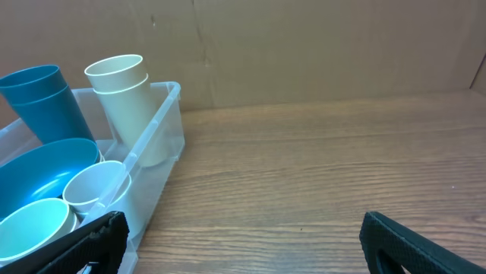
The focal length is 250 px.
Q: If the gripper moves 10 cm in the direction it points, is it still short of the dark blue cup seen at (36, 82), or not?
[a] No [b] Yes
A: b
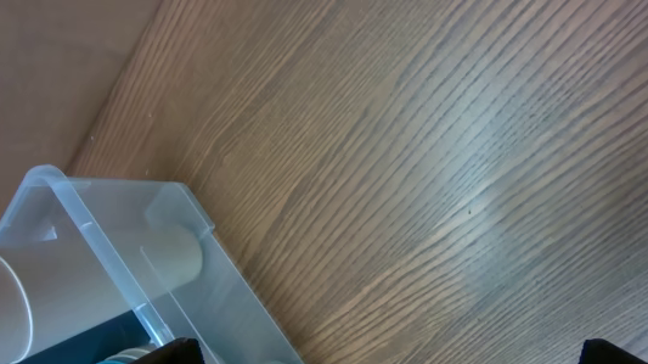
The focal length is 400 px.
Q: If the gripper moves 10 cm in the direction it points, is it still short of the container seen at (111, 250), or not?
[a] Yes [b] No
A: a
